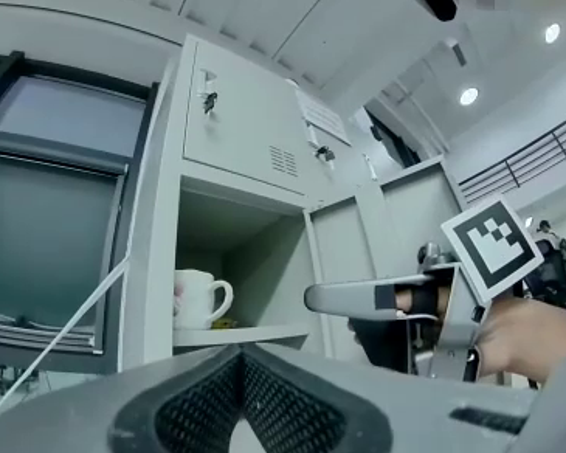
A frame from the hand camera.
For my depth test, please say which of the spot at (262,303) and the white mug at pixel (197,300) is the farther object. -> the spot at (262,303)
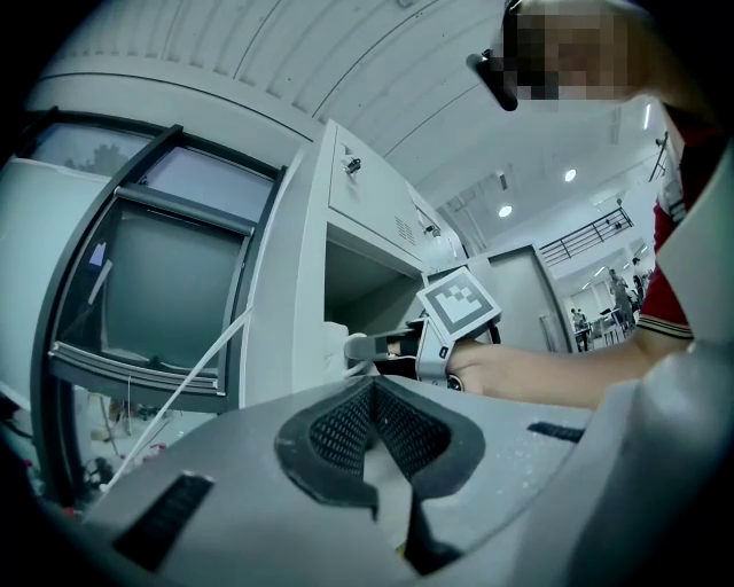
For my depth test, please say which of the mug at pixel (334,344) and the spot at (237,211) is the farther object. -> the spot at (237,211)
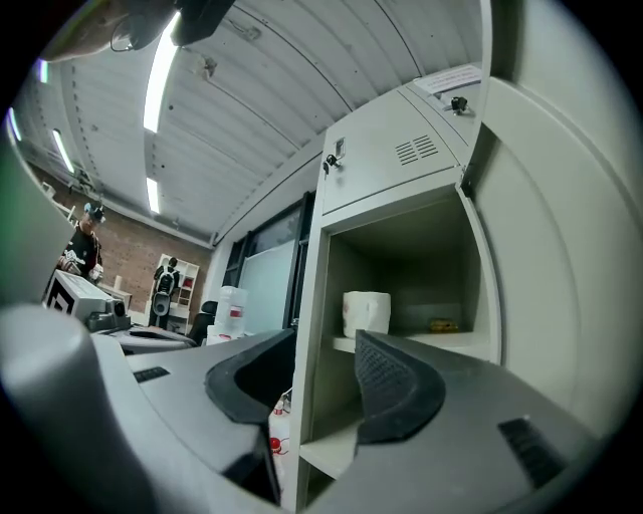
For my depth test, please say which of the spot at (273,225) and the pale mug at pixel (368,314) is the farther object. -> the spot at (273,225)
